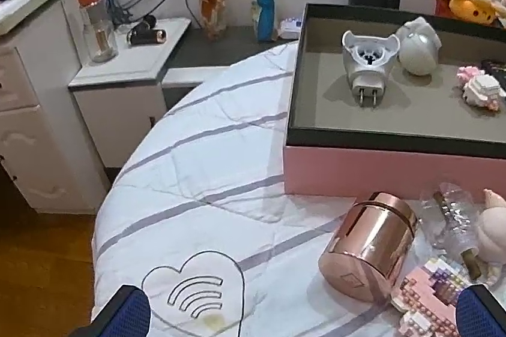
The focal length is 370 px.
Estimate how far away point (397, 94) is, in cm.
36.0
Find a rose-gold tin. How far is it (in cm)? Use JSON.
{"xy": [368, 246], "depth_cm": 19.7}
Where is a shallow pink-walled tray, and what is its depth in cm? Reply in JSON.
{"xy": [446, 171], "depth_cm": 24.7}
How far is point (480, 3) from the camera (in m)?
0.86
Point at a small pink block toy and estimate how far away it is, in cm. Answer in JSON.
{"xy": [482, 86], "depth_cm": 33.2}
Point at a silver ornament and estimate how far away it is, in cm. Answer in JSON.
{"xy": [417, 51], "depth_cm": 35.8}
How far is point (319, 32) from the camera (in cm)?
40.9
